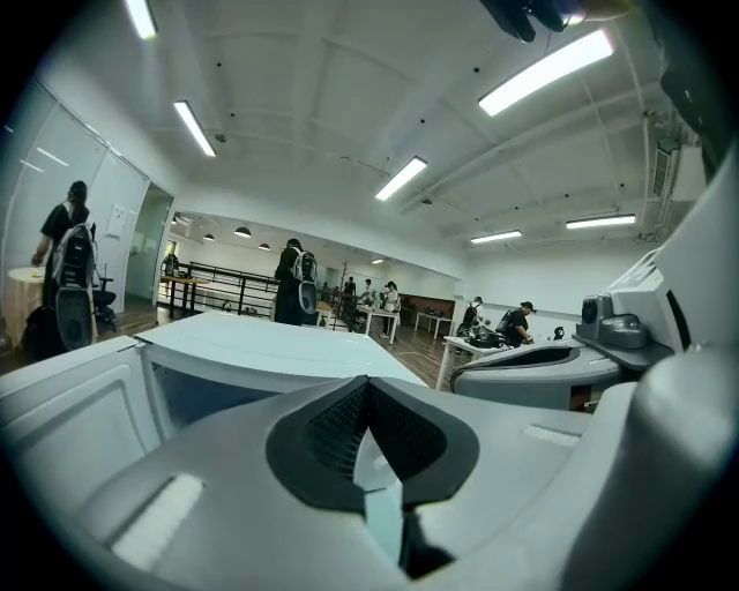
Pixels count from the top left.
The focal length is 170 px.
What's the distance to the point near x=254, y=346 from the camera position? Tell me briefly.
Depth: 0.2 metres.
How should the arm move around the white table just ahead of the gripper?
Approach slowly from above and keep the gripper clear of the table's edge so it doesn't bump it.
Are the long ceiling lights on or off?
The ceiling lights are on.
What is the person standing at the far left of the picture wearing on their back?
They're wearing a bulky grey and black backpack-like rig.
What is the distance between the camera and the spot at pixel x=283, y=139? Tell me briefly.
It's 2.2 metres away.
